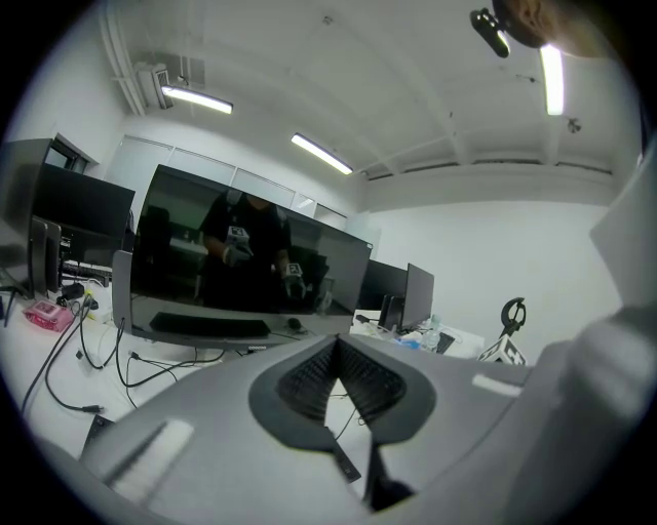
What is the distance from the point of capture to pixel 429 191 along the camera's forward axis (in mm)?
2515

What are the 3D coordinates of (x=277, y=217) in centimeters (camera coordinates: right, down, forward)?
(-12.2, -9.8, 33.4)

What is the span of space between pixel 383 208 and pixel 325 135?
1.982 m

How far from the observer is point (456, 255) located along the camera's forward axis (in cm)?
196.8

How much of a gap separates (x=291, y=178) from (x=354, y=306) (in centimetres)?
298.4

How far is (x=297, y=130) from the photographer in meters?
2.575

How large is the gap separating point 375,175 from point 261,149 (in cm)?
281.4

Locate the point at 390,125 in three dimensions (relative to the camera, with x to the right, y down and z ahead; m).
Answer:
(1.001, -2.285, 2.011)

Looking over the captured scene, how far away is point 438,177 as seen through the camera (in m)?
2.410

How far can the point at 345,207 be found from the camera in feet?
11.833

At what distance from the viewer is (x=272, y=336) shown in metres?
0.364

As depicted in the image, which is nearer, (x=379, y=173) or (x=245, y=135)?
(x=245, y=135)

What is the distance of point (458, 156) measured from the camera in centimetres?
187.8

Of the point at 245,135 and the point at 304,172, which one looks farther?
the point at 304,172

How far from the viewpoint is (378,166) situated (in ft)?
11.011

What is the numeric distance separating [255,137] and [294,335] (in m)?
3.318

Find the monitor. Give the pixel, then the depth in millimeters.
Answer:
[247, 268], 311 millimeters
